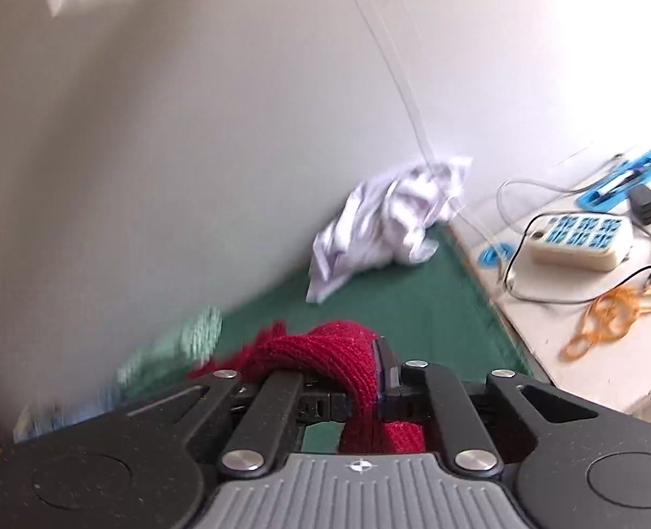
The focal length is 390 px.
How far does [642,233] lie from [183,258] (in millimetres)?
864

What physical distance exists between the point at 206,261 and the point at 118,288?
273 millimetres

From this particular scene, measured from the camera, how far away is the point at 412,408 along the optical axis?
92mm

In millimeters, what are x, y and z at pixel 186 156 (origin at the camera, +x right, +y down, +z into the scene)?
(-276, -207, 726)

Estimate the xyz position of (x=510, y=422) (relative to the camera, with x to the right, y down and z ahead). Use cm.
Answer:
(3.7, 3.3, 7.0)

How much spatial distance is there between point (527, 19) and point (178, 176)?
733 mm

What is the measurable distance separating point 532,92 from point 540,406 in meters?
0.719

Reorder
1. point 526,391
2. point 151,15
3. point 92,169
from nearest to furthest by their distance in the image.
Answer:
point 526,391, point 151,15, point 92,169

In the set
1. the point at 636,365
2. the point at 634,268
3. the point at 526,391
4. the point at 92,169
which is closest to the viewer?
the point at 526,391

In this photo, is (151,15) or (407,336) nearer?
(407,336)

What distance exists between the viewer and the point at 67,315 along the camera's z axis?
951 mm

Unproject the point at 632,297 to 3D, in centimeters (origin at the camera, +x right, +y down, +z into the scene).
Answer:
(38.3, 4.6, 38.9)

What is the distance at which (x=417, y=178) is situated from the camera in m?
0.634

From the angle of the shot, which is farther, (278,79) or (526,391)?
(278,79)

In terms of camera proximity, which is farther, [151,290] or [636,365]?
[151,290]

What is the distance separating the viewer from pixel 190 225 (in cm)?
79.2

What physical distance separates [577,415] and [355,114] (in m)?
0.671

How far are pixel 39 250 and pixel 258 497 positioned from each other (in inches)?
43.89

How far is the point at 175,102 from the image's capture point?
2.225ft

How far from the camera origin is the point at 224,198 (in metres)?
0.761

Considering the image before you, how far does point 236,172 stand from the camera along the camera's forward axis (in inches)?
28.88

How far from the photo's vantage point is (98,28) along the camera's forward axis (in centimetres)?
60.5

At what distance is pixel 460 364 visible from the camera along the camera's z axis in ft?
1.152
